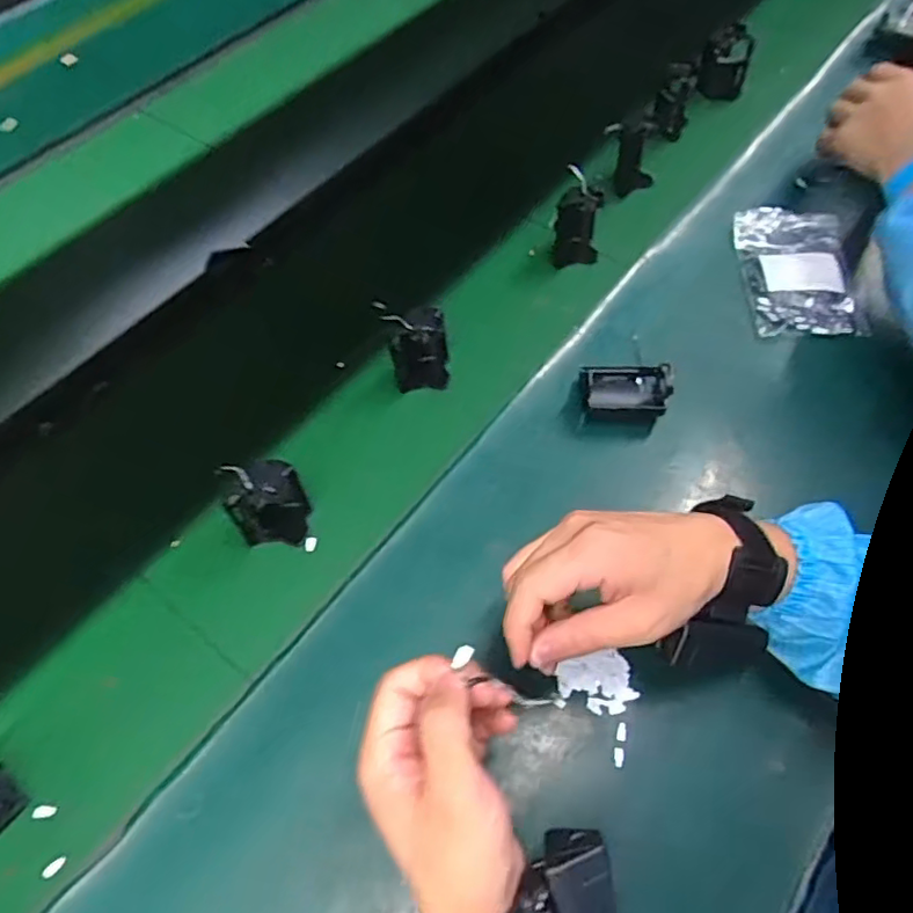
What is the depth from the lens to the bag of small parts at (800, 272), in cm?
62.4
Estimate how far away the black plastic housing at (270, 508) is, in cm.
50.7
